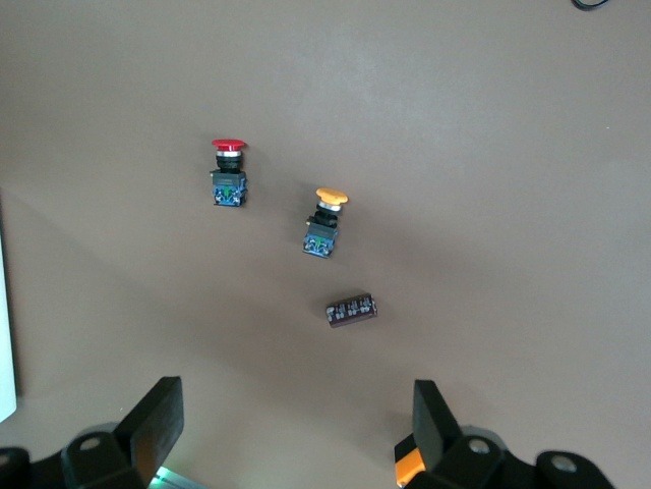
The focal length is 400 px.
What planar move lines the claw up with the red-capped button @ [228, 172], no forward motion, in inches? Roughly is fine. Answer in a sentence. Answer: In the plane perpendicular to the gripper's axis, the tool must move to align with the red-capped button @ [228, 172] by 4 in left and 4 in up.
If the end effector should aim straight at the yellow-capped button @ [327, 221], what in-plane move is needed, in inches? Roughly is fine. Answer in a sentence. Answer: To point right at the yellow-capped button @ [327, 221], I need to shift 0 in right and 2 in up.
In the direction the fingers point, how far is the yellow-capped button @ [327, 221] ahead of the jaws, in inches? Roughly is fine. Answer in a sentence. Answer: For the fingertips to be even with the yellow-capped button @ [327, 221], the arm must advance 12 in.
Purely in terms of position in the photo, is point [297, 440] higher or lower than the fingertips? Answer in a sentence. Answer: In the photo, point [297, 440] appears lower than the fingertips.
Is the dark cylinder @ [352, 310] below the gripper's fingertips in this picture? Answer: No.
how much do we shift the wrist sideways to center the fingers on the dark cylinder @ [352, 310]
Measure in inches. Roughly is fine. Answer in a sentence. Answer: Compared with the fingertips, the dark cylinder @ [352, 310] sits off to the side by 2 in right.
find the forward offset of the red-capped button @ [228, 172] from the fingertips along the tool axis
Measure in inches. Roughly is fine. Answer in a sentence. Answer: The approach depth from the fingertips to the red-capped button @ [228, 172] is about 13 in.
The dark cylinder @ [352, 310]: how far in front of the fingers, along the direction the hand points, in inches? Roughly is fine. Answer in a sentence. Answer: Depth-wise, along the approach, the dark cylinder @ [352, 310] lies in front of the fingers by 13 in.
